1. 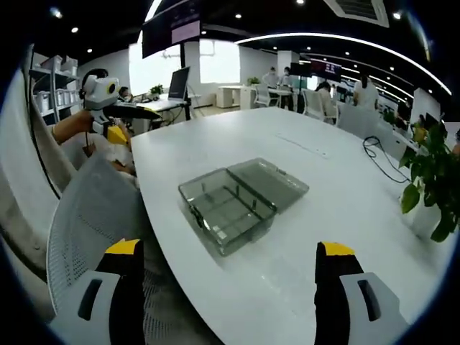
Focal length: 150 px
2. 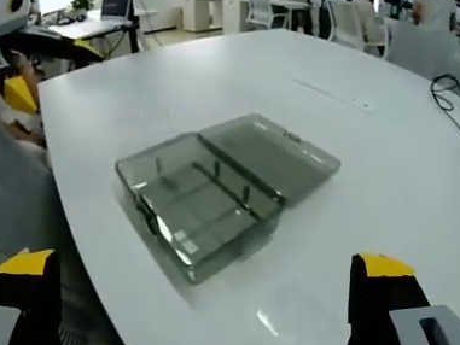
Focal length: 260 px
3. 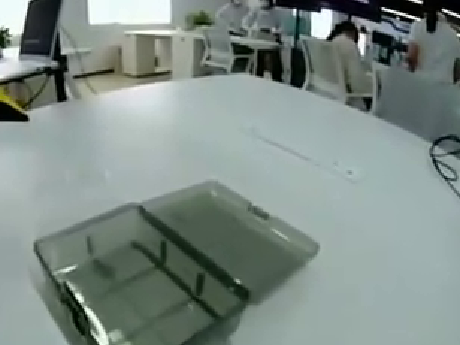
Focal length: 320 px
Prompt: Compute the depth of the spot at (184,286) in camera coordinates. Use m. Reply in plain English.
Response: The distance from the camera to the spot at (184,286) is 0.277 m.

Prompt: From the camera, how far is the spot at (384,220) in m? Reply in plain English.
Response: Relative to the camera, the spot at (384,220) sits at a depth of 0.439 m.

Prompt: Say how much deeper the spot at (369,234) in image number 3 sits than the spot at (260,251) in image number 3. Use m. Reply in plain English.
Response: Compared with the spot at (260,251) in image number 3, the spot at (369,234) in image number 3 is farther from the lens by 0.095 m.

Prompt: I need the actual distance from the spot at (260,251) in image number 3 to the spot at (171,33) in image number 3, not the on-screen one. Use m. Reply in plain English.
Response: The distance from the spot at (260,251) in image number 3 to the spot at (171,33) in image number 3 is 4.387 m.

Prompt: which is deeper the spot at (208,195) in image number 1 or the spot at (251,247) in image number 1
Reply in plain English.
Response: For the spot at (208,195) in image number 1 versus the spot at (251,247) in image number 1, the deeper object is the spot at (208,195) in image number 1.

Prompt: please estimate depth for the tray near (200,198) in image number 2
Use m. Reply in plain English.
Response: Along the camera's viewing axis, the tray near (200,198) in image number 2 is 0.301 m out.

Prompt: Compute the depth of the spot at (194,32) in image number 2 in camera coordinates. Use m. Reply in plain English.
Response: From the look of it, the spot at (194,32) in image number 2 is 4.195 m from the camera.

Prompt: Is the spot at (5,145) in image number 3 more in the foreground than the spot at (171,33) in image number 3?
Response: yes

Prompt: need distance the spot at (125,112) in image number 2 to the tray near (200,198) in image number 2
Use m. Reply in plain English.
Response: The Euclidean distance from the spot at (125,112) in image number 2 to the tray near (200,198) in image number 2 measures 0.268 m.

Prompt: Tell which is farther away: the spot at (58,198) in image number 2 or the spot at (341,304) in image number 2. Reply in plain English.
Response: Of the spot at (58,198) in image number 2 and the spot at (341,304) in image number 2, the more remote from the camera is the spot at (58,198) in image number 2.

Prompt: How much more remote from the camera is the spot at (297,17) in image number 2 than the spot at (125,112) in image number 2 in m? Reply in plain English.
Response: Compared with the spot at (125,112) in image number 2, the spot at (297,17) in image number 2 is farther from the lens by 3.040 m.

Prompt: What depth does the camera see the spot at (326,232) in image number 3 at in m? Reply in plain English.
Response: The camera is separated from the spot at (326,232) in image number 3 by 0.390 m.

